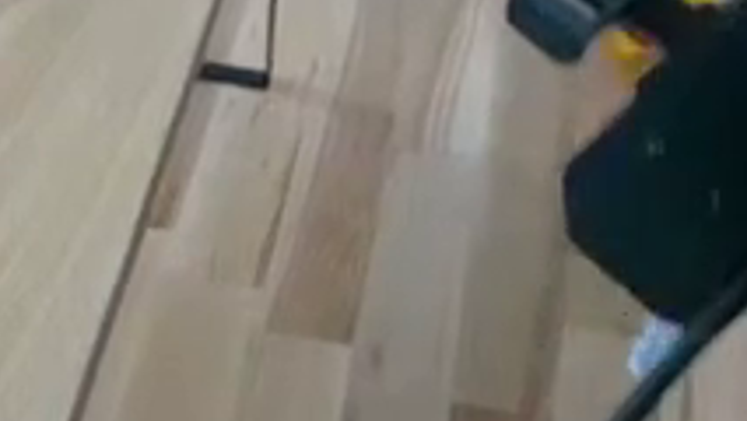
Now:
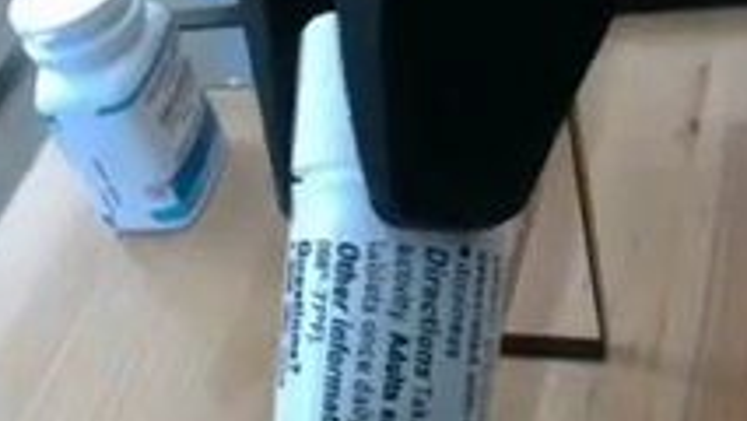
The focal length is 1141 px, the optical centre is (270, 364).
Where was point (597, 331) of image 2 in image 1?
[265, 64]
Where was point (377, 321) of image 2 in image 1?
out of view
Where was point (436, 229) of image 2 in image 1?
moved
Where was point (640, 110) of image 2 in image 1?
out of view
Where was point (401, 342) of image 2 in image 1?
out of view
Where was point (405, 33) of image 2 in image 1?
moved
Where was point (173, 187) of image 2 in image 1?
out of view
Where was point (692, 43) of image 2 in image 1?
out of view
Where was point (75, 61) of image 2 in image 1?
out of view
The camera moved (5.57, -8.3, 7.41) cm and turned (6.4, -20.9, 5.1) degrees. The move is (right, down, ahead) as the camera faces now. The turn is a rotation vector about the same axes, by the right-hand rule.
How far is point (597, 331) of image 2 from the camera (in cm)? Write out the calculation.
In image 1: (265, 64)
Lens distortion: small
Without the rotation = (265, 64) rotated by (-6.4, 20.9, -5.1) degrees = (672, 166)
Shift in y = 166 − 331 = -165 px
Pixels from centre = 166 − 364 = -198 px
Depth = (focal length × move down − pixels from centre × move ahead) ÷ shift = (1141 × (-8.3) − (-198) × 7.41) ÷ (-165) = (-9470.3 − (-1467.18)) ÷ (-165) = -8003.12 ÷ (-165) = 48.5 cm
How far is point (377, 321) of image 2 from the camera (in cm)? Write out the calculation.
In image 1: out of view, so can't triangulate
Depth ≈ 9.0 cm
